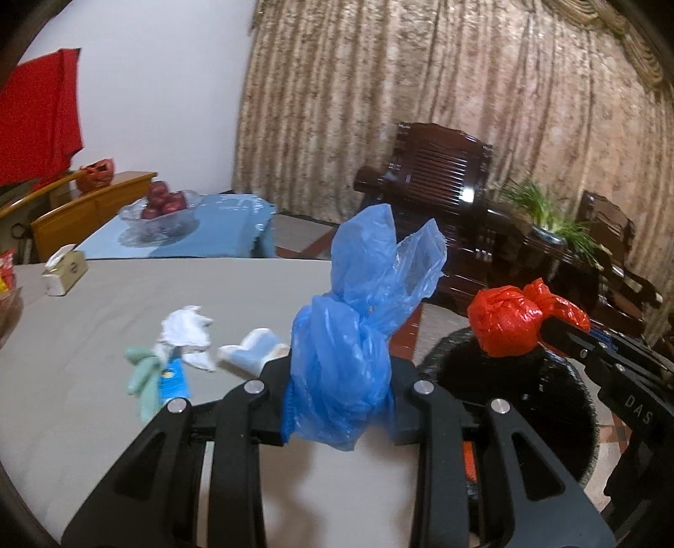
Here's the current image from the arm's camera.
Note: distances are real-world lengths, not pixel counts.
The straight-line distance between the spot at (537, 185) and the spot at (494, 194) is 1.2 feet.
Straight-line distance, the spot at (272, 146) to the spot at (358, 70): 3.4 feet.
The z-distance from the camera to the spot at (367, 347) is 0.3 feet.
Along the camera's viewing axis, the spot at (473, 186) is 5.1 feet out.
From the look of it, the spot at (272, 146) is 6.9 feet from the camera.
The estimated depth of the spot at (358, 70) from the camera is 5.3 feet.
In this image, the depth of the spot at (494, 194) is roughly 5.3 feet.
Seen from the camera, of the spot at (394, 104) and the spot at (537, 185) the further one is the spot at (394, 104).
